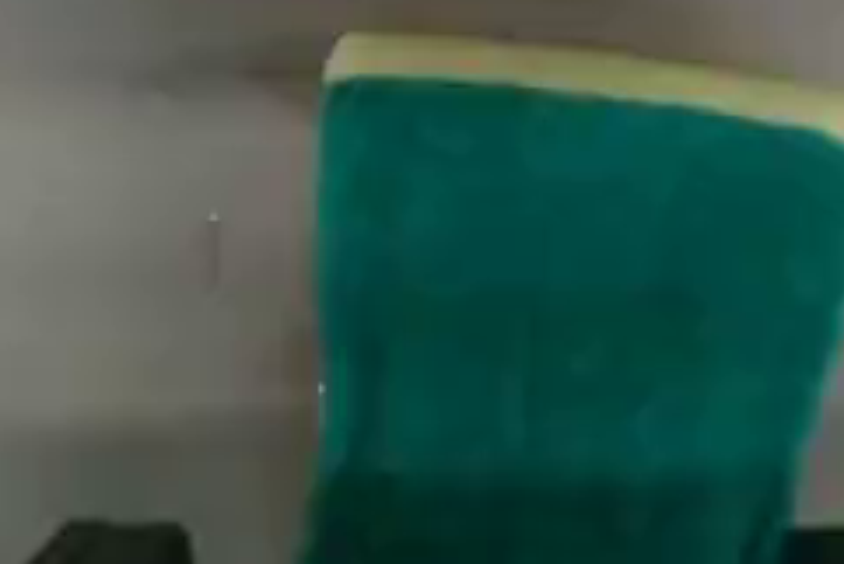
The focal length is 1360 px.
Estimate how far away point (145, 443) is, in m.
0.20
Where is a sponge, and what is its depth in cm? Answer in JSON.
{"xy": [590, 253], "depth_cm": 16.2}
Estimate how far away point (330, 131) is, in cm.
15.7
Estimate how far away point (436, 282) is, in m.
0.16
